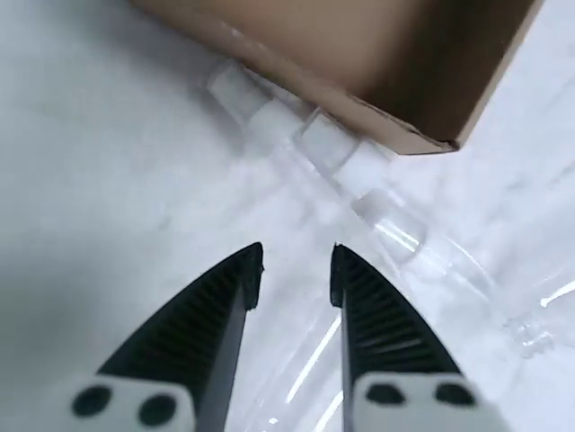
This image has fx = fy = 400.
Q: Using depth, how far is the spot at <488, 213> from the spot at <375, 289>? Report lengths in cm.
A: 13.4 cm
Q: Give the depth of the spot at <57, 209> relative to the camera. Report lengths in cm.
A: 18.7 cm
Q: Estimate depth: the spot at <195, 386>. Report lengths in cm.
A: 8.1 cm
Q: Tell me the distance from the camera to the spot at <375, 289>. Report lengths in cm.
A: 11.5 cm
